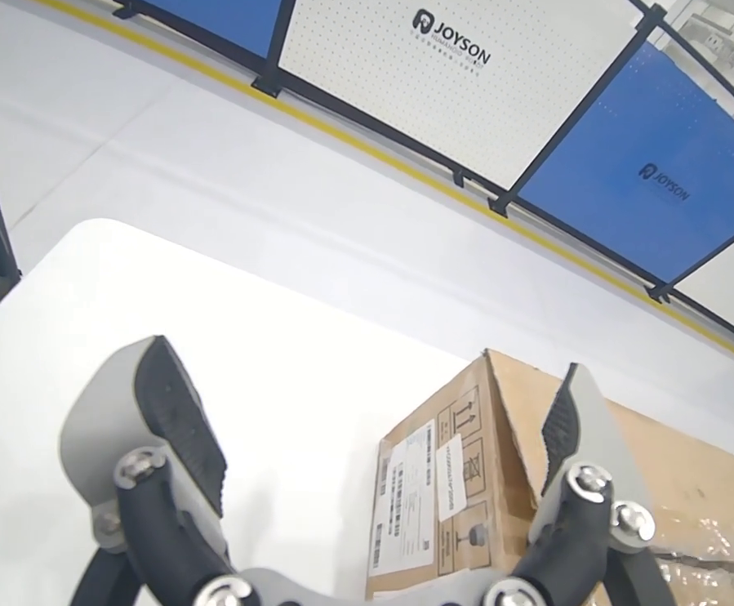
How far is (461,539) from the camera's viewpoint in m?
0.205

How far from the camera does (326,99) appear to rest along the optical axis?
2162mm

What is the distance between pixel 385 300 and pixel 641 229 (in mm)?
2078

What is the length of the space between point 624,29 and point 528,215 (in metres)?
1.076

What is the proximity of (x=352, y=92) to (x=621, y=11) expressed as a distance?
4.254 ft

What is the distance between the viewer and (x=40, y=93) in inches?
54.33

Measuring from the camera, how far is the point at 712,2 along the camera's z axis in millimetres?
2853

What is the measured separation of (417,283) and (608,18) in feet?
5.001

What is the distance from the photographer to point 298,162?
1.826 m

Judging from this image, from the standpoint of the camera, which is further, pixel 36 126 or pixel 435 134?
pixel 435 134

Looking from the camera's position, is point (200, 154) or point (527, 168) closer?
point (200, 154)

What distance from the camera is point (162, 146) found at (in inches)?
58.35

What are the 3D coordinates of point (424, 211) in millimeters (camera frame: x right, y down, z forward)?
(297, -461, 2054)

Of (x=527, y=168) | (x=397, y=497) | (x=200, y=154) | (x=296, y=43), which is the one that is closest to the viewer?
(x=397, y=497)

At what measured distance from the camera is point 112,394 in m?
0.080

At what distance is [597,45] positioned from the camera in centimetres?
190.0

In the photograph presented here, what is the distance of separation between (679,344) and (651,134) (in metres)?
1.354

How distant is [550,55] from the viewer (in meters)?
1.949

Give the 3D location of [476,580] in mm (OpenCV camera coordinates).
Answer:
(18, 45, 58)

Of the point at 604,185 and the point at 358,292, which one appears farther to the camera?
the point at 604,185

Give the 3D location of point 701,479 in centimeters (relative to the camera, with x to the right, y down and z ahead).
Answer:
(25.5, 13.2, 26.9)

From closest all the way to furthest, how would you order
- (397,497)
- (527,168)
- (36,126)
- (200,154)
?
(397,497) < (36,126) < (200,154) < (527,168)

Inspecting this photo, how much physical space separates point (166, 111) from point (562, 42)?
1804 mm
